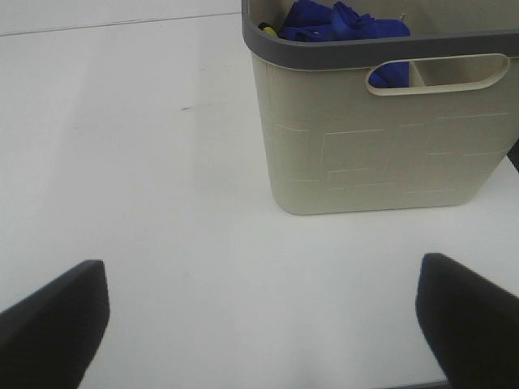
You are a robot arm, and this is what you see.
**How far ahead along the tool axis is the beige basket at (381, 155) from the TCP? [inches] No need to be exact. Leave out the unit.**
9

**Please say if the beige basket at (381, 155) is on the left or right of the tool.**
right

